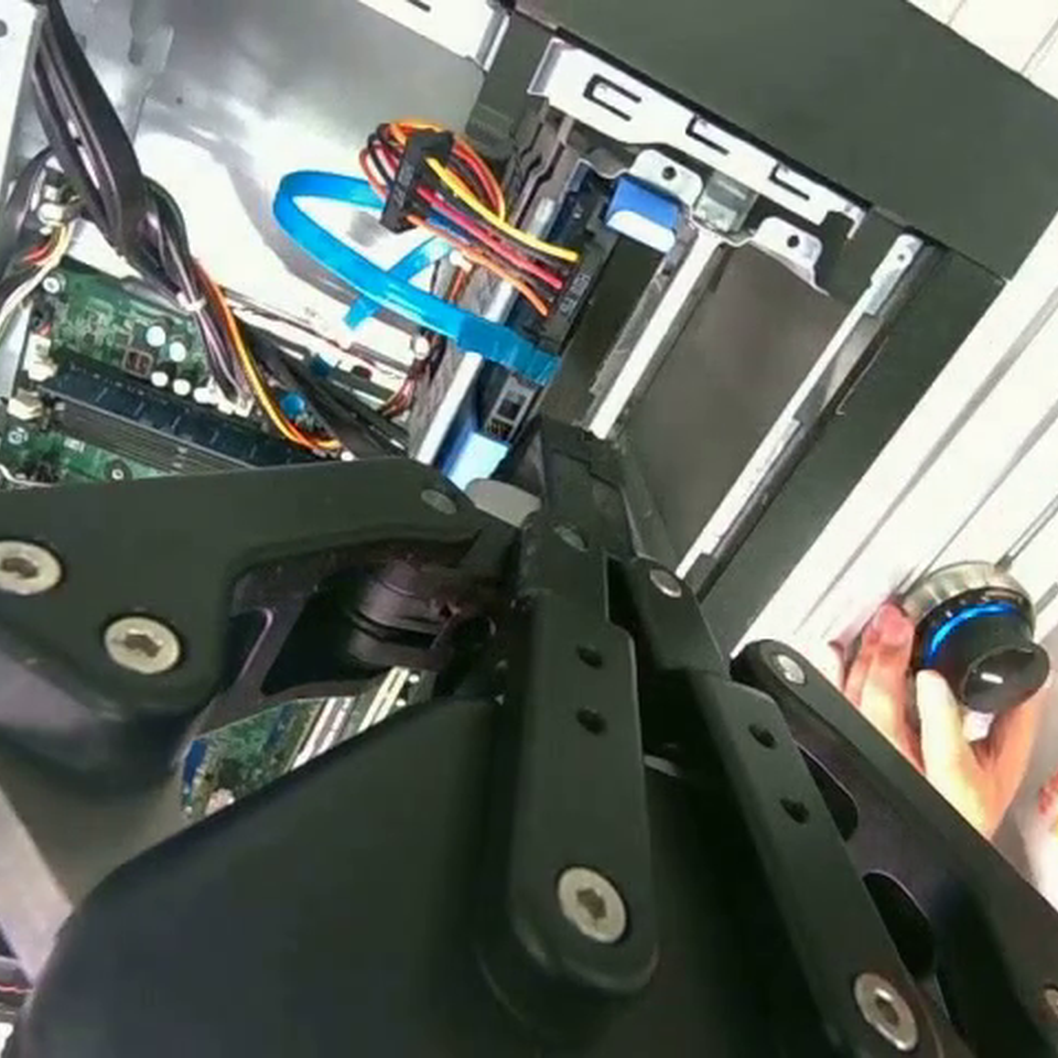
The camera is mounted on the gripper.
What's the minimum gripper opening that fits around the blue-lit knob @ (973, 640)? Tell me briefly.
=> The physical width of the blue-lit knob @ (973, 640) comes out to 6.7 cm.
depth from camera for the blue-lit knob @ (973, 640)
Tell me briefly.
=> The camera sees the blue-lit knob @ (973, 640) at a depth of 43.8 cm.
